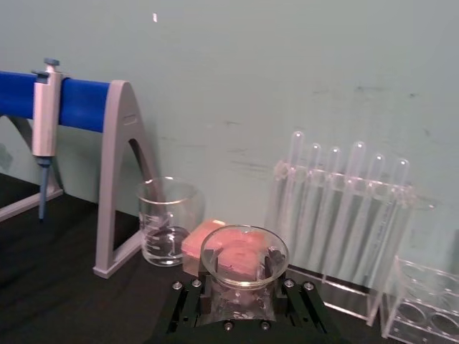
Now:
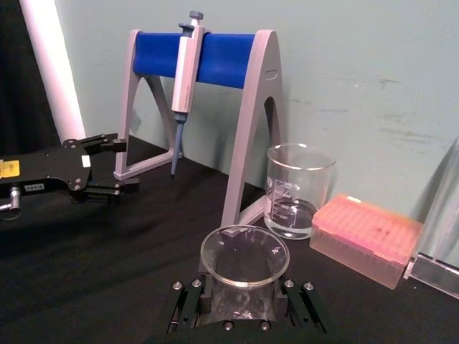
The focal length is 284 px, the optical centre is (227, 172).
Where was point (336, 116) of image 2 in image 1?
[197, 151]
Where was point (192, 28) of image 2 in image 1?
[47, 75]
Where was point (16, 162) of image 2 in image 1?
out of view
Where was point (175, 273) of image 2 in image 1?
[40, 325]
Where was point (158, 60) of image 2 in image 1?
[16, 101]
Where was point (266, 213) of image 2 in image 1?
[143, 246]
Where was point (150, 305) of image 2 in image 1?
out of view
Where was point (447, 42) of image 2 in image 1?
[264, 95]
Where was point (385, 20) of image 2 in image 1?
[221, 75]
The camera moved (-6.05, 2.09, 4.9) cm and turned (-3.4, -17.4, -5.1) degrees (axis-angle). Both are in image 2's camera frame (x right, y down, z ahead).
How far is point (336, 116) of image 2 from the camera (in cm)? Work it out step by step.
Match in image 1: (197, 151)
Lens distortion: small
With the camera's turn undone = (197, 151) rotated by (3.4, 17.4, 5.1) degrees = (287, 135)
Disparity in x = 287 - 336 = -49 px
Pixels from centre = 287 - 227 = 60 px
Depth = (focal length * move right - pixels from centre * move ahead) / disparity = (284 * (-6.05) - 60 * 4.9) / (-49) = (-1718.2 - 294) / (-49) = -2012.2 / (-49) = 41.1 cm
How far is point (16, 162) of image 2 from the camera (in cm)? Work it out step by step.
Match in image 1: out of view, so can't triangulate
Estimated depth ≈ 31.0 cm
